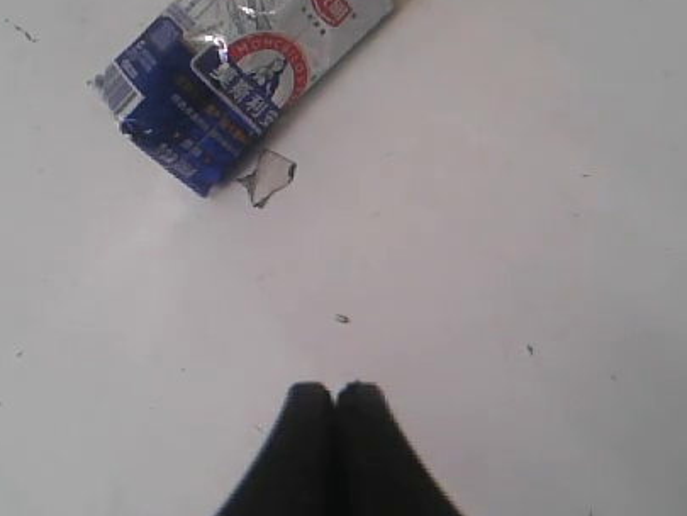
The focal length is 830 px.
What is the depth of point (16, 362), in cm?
32.4
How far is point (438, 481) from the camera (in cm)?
21.6
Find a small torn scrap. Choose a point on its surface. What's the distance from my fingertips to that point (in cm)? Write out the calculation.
Where the fingertips would meet: pixel (334, 444), depth ~ 12.0 cm
Small torn scrap: pixel (275, 173), depth ~ 29.9 cm
Forward = object depth - fingertip depth = 29.9 - 12.0 = 17.9 cm
Right of the fingertips ~ -1.9 cm
Down from the fingertips ~ -4.9 cm
Straight-line distance = sqrt(forward**2 + right**2 + down**2) = sqrt(17.9**2 + (-1.9)**2 + (-4.9)**2) = 18.7 cm
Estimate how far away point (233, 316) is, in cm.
27.7
